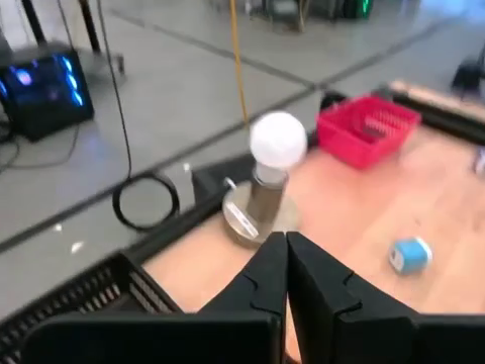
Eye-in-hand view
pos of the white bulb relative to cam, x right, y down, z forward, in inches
(0.9, -1.9, 12.3)

